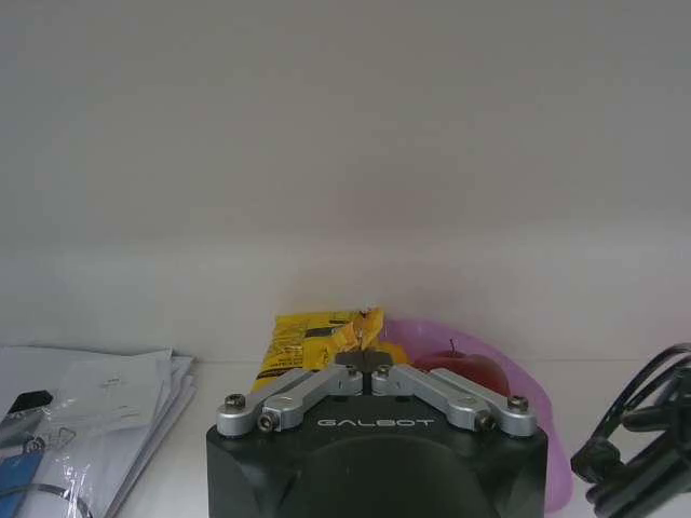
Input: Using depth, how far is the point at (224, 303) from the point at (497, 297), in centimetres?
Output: About 27.7 cm.
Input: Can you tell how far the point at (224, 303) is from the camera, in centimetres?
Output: About 44.3 cm.
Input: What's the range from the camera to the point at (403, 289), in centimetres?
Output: About 42.1 cm.
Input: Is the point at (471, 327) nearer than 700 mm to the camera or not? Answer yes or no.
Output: Yes.
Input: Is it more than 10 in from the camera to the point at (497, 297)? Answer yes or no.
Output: Yes.
